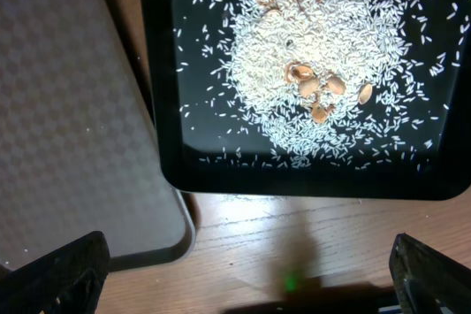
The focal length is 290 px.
<question>Tell me the sideways distance I'd have to cover to line up with the black tray seen at (x=467, y=88). Give it in cm.</question>
<answer>18.7 cm to the right, approximately.</answer>
<question>How much should the hand move up or down, in its own frame, to line up with the black tray seen at (x=467, y=88), in cm?</question>
<answer>2.1 cm up.</answer>
<question>depth of the black tray seen at (x=467, y=88)
Give it in cm.</question>
<answer>The depth is 24.2 cm.</answer>
